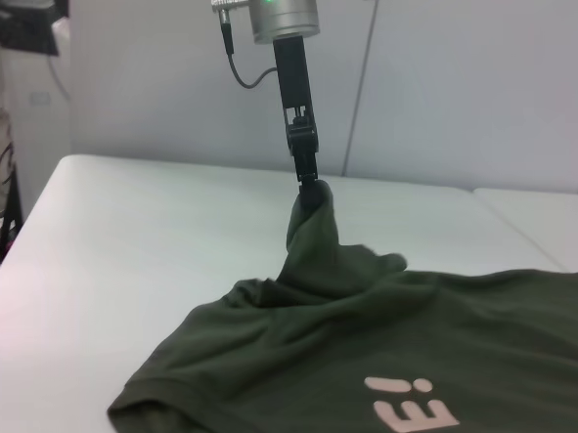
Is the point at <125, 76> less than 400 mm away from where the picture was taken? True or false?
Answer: false
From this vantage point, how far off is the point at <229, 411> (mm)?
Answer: Depth: 390 mm.
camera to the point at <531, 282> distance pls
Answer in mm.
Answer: The point at <531, 282> sits about 607 mm away.
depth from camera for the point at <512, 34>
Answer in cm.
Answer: That's 82.5 cm.
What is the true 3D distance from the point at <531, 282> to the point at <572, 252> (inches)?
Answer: My estimate is 6.1 in.
